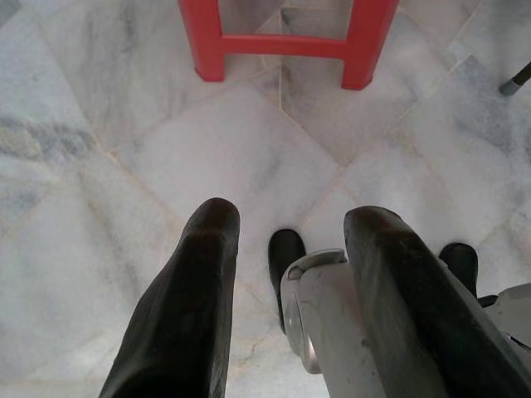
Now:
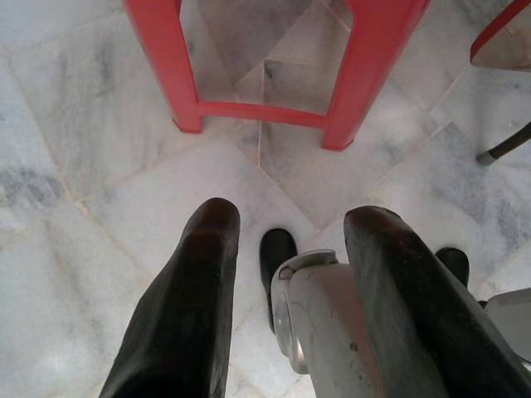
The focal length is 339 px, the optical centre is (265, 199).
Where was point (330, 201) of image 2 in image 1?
[353, 139]
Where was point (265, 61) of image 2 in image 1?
[282, 9]
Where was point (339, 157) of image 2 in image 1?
[359, 96]
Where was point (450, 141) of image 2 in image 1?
[470, 74]
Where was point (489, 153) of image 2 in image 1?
[512, 81]
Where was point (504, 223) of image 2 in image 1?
out of view
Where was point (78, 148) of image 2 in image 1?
[106, 102]
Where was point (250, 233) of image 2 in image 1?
[274, 175]
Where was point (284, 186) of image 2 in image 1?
[306, 127]
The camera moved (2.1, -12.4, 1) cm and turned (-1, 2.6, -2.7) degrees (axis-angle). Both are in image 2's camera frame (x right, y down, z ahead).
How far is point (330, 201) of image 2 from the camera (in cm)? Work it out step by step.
In image 1: (353, 139)
Lens distortion: small
Without the rotation = (353, 139) rotated by (1, -2.6, 2.7) degrees = (340, 137)
Parallax in y = 137 - 201 = -64 px
Pixels from centre = 137 - 199 = -62 px
Depth = (focal length * move down - pixels from centre * move ahead) / parallax = (339 * (-12.4) - (-62) * 1) / (-64) = (-4203.6 - (-62)) / (-64) = -4141.6 / (-64) = 64.7 cm
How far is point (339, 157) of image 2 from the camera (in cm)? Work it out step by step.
In image 1: (359, 96)
Lens distortion: small
Without the rotation = (359, 96) rotated by (1, -2.6, 2.7) degrees = (348, 95)
Parallax in y = 95 - 157 = -62 px
Pixels from centre = 95 - 199 = -104 px
Depth = (focal length * move down - pixels from centre * move ahead) / parallax = (339 * (-12.4) - (-104) * 1) / (-62) = (-4203.6 - (-104)) / (-62) = -4099.6 / (-62) = 66.1 cm
